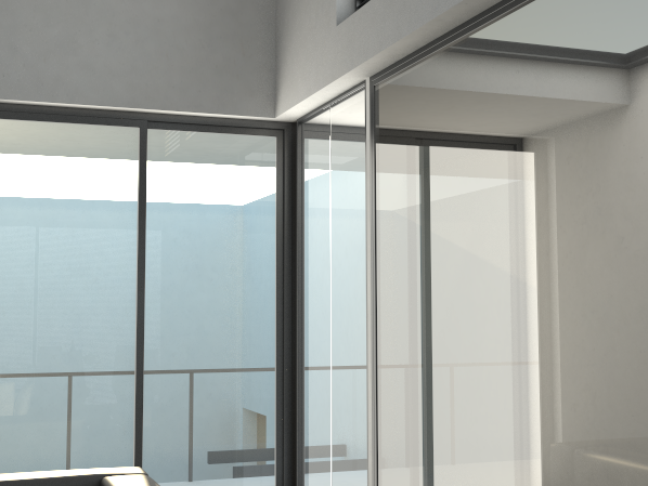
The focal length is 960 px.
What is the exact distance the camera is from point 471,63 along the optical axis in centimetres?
416

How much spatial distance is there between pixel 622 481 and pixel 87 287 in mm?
3746

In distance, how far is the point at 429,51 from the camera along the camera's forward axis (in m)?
4.54

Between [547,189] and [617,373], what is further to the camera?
[547,189]

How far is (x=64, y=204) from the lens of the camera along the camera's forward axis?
234 inches

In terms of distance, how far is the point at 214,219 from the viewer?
20.6 ft

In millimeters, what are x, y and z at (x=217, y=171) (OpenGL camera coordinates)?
(-703, 472, -6318)

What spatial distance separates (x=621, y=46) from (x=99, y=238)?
374cm

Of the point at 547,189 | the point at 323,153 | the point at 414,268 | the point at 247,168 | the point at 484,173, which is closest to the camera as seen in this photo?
the point at 547,189

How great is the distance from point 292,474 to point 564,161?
353 cm

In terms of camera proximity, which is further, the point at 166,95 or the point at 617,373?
the point at 166,95

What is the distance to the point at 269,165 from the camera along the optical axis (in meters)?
6.45

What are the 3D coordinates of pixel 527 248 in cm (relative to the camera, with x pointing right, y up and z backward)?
(79, -2, -372)

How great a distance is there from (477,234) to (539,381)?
740mm

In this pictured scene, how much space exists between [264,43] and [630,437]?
13.2 feet

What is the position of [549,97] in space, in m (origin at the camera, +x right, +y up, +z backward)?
(0.85, 0.54, -3.59)

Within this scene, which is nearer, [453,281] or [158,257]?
[453,281]

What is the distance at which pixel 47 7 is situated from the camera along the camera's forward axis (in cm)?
588

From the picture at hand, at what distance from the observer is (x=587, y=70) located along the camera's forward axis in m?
3.37

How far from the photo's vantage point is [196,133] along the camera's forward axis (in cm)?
629

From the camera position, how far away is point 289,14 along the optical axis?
6097 mm

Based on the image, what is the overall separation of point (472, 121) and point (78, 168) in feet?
9.36

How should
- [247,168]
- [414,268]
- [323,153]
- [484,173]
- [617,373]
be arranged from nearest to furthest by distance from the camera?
[617,373], [484,173], [414,268], [323,153], [247,168]
